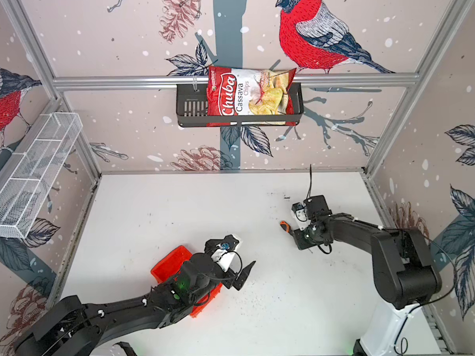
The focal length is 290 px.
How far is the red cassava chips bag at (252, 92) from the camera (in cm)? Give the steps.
Opposite edges: (251, 115), (252, 69)
Actual size ≈ 13.5 cm
Apparent size = sqrt((252 - 251)^2 + (115 - 69)^2) = 46 px
Depth = focal length * actual size / apparent size = 290 * 13.5 / 46 = 85.1 cm
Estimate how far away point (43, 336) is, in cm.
44.2
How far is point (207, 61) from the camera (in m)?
0.929
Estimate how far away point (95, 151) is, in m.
1.190
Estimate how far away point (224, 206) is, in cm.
111.3
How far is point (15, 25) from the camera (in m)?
0.795
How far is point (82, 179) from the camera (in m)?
1.186
